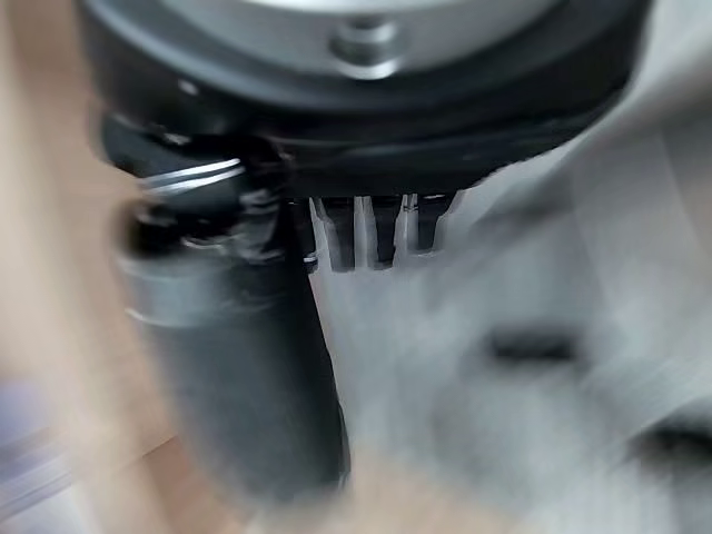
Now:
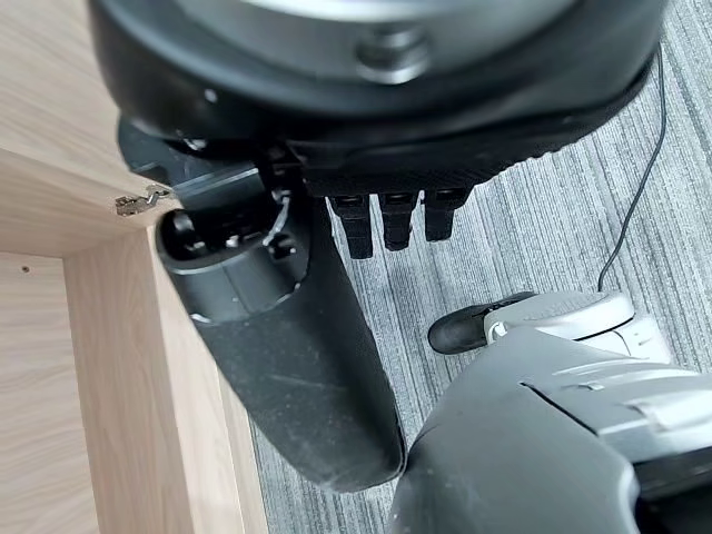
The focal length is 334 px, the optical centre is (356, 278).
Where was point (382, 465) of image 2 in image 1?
on the gripper
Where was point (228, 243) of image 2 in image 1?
moved
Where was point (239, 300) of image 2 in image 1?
moved
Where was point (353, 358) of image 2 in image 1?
on the gripper
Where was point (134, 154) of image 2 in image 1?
on the gripper
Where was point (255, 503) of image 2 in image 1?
hidden
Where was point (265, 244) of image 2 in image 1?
moved
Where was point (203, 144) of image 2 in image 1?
on the gripper
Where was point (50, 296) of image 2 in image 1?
hidden
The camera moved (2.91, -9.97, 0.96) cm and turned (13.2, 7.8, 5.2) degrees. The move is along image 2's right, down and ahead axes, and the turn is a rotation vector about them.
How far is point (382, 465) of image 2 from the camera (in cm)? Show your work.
Same point in image 1: it moves with the camera, so can't triangulate
Estimated depth ≈ 9.7 cm
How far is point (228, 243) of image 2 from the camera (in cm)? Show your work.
Same point in image 1: it moved, so can't triangulate
Estimated depth ≈ 6.6 cm
